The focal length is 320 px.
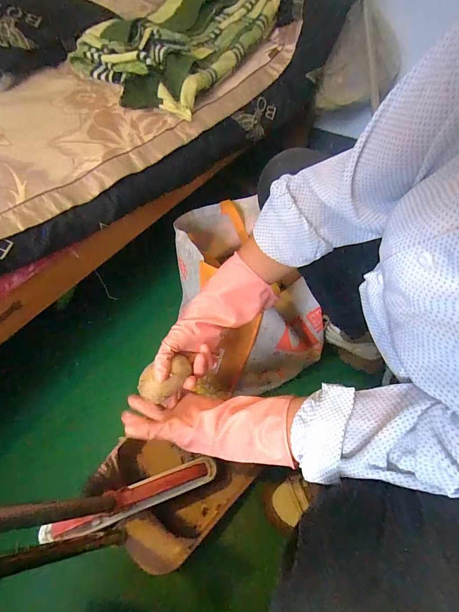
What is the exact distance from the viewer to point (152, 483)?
50.4cm

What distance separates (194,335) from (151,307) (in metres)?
0.46

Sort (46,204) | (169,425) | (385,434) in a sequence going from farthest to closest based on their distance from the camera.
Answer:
1. (46,204)
2. (169,425)
3. (385,434)

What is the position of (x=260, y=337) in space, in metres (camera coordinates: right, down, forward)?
(0.060, 0.059, 0.630)

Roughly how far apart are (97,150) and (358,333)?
2.104ft

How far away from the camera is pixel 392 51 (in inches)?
30.42

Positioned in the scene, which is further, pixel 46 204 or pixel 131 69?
pixel 131 69

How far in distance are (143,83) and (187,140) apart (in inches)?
6.20

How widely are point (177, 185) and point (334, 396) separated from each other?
1.711 feet

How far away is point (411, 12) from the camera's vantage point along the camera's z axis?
2.377 ft

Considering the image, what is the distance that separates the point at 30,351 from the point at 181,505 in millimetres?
491

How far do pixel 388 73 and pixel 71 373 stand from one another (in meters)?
1.13

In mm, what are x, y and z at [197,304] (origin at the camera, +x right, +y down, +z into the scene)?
(-48, -3, 470)

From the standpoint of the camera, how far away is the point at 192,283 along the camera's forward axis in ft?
2.30

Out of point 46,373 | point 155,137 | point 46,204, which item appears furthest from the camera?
point 46,373

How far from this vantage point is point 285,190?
0.40 metres

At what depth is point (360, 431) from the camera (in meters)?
0.34

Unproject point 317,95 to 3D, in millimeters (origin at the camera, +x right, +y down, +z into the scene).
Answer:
(237, -572, 836)

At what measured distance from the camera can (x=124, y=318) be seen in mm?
861

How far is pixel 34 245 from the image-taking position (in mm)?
505

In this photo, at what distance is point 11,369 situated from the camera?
0.73m

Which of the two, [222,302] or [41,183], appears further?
[41,183]

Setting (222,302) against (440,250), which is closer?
(440,250)
